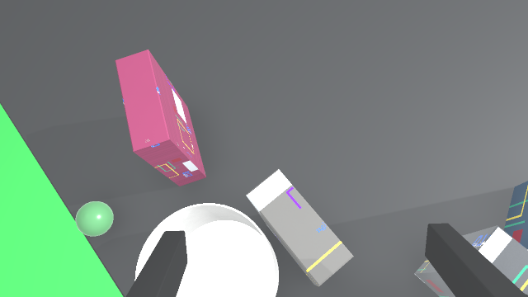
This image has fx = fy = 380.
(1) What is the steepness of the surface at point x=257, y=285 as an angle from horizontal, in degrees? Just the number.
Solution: 0
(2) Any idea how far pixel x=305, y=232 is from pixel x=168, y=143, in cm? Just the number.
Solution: 12.6
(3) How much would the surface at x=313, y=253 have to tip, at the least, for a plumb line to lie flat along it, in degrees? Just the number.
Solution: 90
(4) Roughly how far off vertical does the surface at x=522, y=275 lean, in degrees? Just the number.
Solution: 90
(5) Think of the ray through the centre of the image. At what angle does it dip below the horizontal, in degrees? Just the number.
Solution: 70
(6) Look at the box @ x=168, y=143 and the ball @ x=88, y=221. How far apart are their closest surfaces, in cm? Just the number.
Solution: 6.6
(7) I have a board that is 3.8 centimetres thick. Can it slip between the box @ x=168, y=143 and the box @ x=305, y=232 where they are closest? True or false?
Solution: True
